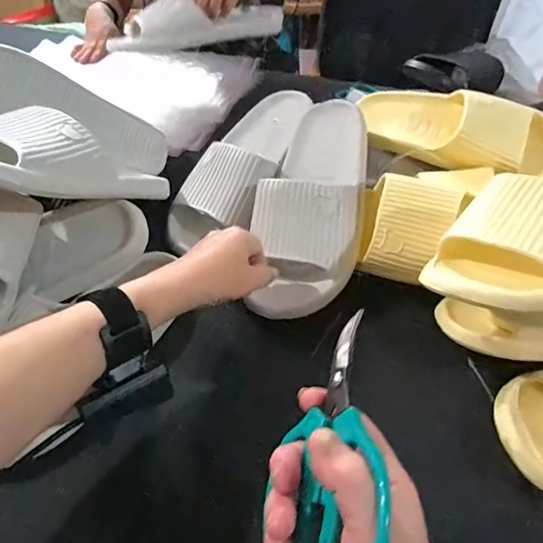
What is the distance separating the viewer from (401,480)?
0.261 metres

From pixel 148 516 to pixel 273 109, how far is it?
49.1 cm

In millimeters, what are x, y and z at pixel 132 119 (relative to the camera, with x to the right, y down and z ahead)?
(-180, -197, 560)

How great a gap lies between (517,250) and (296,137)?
0.305 meters

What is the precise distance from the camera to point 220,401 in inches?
16.67

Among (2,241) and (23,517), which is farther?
(2,241)

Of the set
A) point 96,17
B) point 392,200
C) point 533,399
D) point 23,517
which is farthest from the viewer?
point 96,17

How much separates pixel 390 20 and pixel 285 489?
1.494m

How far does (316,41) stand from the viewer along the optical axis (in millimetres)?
1439

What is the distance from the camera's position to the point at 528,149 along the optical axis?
540 millimetres

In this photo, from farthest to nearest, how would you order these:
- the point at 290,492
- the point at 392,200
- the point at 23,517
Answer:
the point at 392,200
the point at 23,517
the point at 290,492

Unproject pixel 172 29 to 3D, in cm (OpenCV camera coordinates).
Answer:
(-14.7, -35.7, 63.6)

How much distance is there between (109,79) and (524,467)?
905mm

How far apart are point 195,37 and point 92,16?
46.5 cm

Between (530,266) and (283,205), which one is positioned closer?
(530,266)

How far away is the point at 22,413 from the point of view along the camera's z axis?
27.8 cm

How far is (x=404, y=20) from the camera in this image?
4.553ft

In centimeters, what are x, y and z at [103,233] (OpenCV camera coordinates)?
(-17.6, -4.0, 45.8)

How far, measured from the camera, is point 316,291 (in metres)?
0.469

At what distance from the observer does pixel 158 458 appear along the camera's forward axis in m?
0.383

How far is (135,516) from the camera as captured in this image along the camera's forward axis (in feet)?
1.192

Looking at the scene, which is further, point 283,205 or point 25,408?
point 283,205

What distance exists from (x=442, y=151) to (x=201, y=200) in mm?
290
